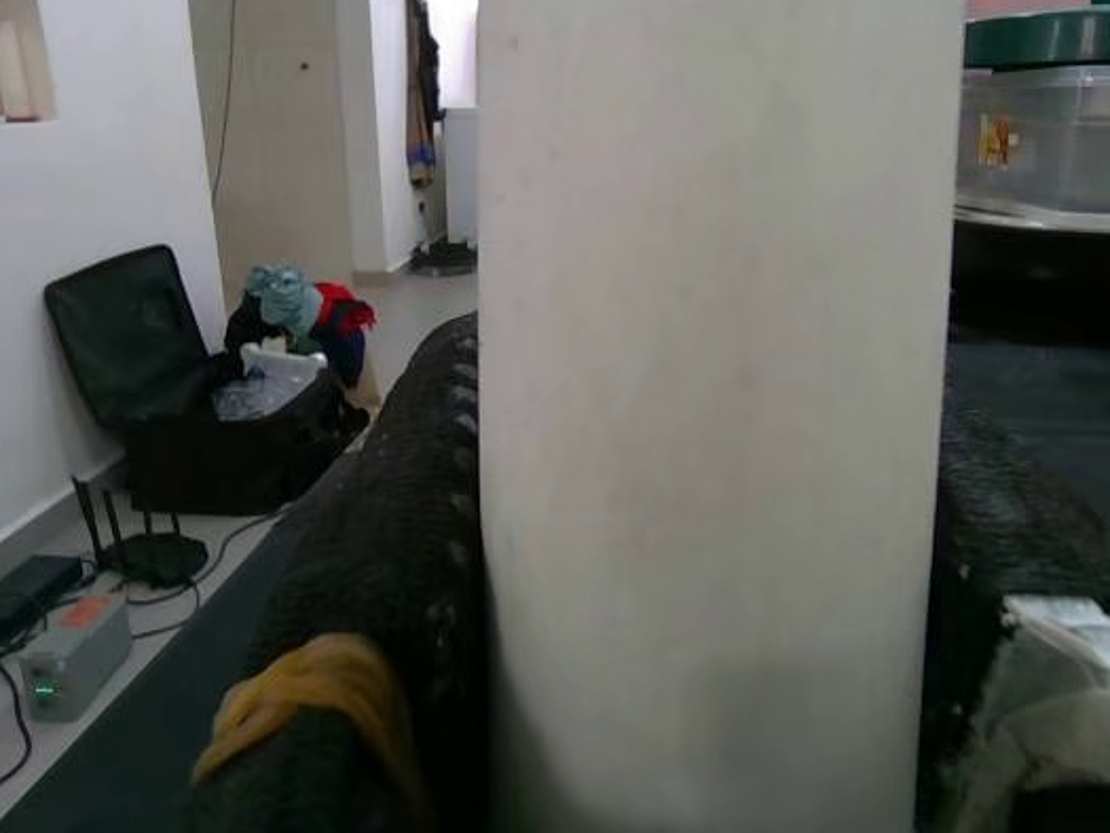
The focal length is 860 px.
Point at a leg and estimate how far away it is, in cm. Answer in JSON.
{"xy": [724, 242], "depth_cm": 5.4}
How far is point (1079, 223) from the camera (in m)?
0.783
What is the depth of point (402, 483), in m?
0.063
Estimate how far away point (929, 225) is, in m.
0.057
